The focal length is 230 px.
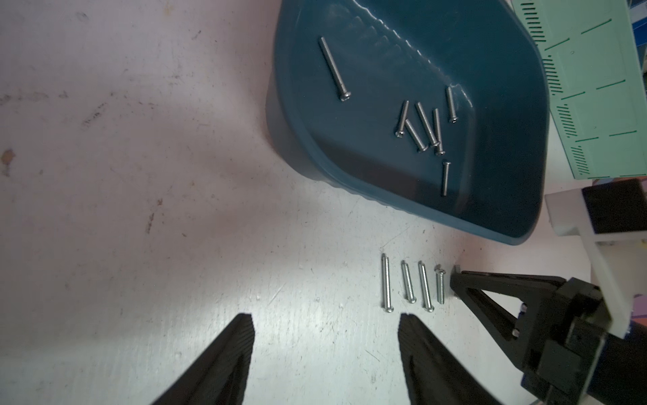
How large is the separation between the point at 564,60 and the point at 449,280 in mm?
345

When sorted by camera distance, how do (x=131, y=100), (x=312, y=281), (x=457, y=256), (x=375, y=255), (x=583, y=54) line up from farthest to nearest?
(x=583, y=54) → (x=457, y=256) → (x=375, y=255) → (x=312, y=281) → (x=131, y=100)

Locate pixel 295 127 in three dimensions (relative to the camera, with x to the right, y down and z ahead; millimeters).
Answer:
(-11, -26, 89)

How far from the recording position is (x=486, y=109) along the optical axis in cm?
24.5

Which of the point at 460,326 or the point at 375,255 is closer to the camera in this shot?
the point at 375,255

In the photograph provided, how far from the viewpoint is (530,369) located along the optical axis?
0.176m

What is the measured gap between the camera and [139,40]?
0.118 meters

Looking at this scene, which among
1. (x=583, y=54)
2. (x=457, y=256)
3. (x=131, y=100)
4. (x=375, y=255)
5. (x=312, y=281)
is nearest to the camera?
(x=131, y=100)

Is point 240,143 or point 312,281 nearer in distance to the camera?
point 240,143

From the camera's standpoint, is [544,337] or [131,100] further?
[544,337]

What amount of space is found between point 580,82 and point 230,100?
1.556 ft

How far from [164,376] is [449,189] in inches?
10.31

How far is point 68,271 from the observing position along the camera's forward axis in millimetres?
105

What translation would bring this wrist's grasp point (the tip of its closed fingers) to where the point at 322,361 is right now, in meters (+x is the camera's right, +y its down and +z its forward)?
(-0.001, 0.061, 0.072)

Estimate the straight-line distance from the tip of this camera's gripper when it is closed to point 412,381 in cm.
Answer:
3.7

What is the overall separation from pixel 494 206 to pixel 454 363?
0.207 meters

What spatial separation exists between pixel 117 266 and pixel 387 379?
213mm

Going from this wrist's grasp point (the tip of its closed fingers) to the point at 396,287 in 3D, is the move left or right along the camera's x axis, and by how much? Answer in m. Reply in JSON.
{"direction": "right", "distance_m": 0.065}

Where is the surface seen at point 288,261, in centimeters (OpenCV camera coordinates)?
(-2.4, 4.0, 15.5)

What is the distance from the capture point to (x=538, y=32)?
1.034 feet

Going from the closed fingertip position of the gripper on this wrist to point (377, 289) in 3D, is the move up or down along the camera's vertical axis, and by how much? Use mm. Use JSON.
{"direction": "down", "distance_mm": 21}

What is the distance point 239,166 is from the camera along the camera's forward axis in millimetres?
141

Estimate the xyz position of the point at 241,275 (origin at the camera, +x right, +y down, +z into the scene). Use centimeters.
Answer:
(-5.1, 4.4, 14.1)

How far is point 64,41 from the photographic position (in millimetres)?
105

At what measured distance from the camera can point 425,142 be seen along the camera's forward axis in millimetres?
218

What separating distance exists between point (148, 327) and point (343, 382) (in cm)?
14.0

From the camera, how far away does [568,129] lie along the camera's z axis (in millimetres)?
370
